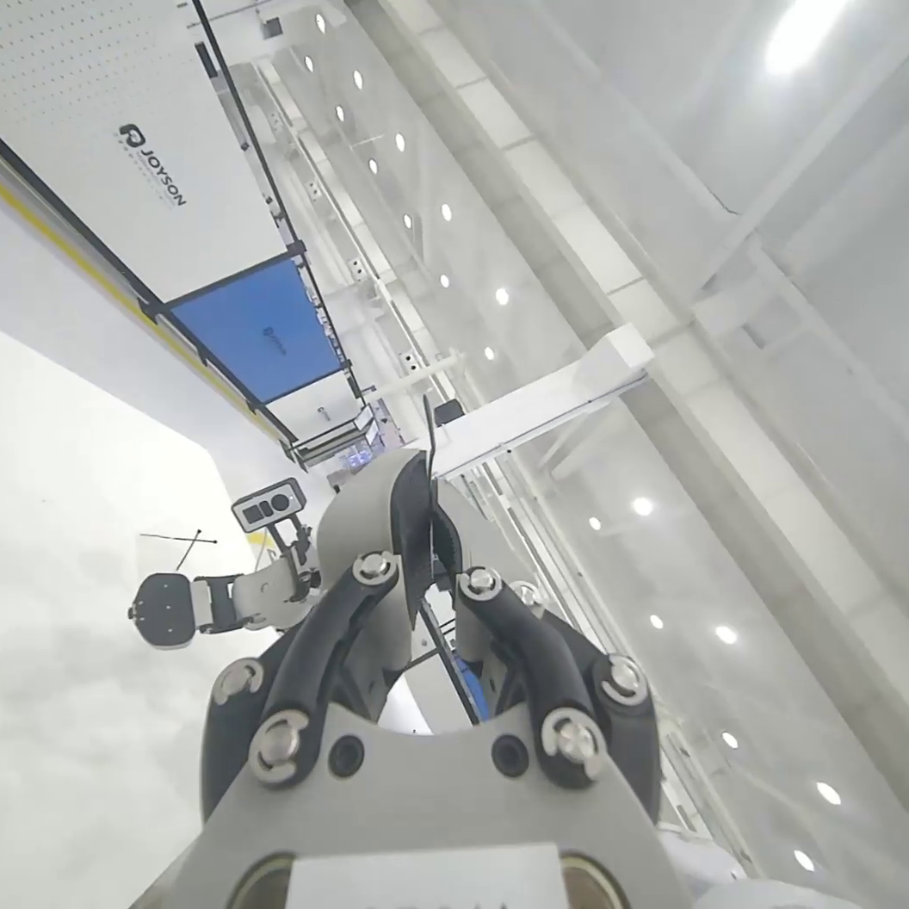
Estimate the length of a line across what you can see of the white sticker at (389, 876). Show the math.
Actual size ≈ 3.7 cm
Opposite edges: (292, 876), (561, 876)
Size in the image = 561 - 292 = 269 px
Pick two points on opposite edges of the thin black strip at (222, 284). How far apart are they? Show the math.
Actual size ≈ 94.4 cm
Opposite edges: (164, 312), (304, 245)
Size in the image = √((304 - 164)² + (312 - 245)²) = 155 px
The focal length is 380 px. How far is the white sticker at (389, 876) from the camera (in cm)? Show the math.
Depth = focal length · actual size / size in the image = 380 · 3.7 / 269 = 5.2 cm
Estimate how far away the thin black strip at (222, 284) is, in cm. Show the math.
Depth = focal length · actual size / size in the image = 380 · 94.4 / 155 = 231.4 cm
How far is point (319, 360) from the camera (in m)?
3.133
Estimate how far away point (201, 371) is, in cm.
263.8
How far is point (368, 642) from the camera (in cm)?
8.9
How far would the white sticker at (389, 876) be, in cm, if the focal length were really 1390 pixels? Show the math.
Depth = focal length · actual size / size in the image = 1390 · 3.7 / 269 = 19.1 cm
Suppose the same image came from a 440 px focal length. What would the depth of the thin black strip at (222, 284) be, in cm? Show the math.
Depth = focal length · actual size / size in the image = 440 · 94.4 / 155 = 268.0 cm
